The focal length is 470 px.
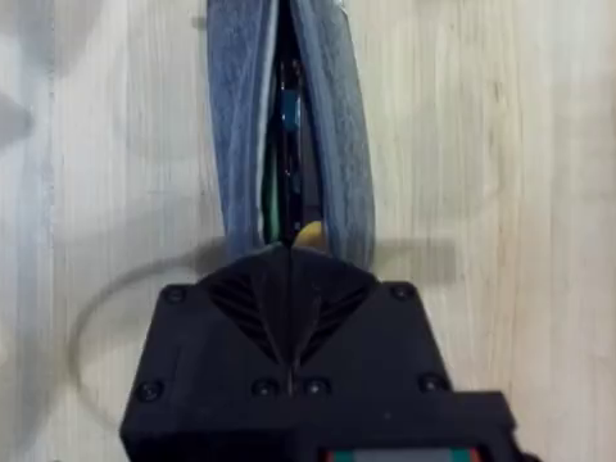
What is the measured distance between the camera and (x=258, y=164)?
20.7 cm

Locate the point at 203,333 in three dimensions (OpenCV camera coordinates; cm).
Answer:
(-3.3, 3.2, 14.6)

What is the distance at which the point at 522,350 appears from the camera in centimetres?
31.1

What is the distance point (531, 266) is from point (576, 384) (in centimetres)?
8.2

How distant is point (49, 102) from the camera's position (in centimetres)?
28.7

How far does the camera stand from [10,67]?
285 millimetres

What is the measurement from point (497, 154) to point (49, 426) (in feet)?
1.095

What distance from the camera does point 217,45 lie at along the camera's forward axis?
9.41 inches

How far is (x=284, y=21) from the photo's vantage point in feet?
0.661

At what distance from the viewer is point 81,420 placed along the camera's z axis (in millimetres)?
291

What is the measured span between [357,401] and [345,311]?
0.140 feet

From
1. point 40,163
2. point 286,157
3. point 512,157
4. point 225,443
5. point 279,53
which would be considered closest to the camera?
point 225,443

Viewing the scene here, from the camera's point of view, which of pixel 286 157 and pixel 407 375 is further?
pixel 286 157

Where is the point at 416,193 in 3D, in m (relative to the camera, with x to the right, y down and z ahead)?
(0.069, -0.024, 0.305)

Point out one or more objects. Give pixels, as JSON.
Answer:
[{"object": "bag", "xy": [280, 116]}]

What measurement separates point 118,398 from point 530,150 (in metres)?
0.307

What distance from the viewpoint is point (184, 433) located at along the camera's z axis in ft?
0.375

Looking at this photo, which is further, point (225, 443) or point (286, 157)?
point (286, 157)
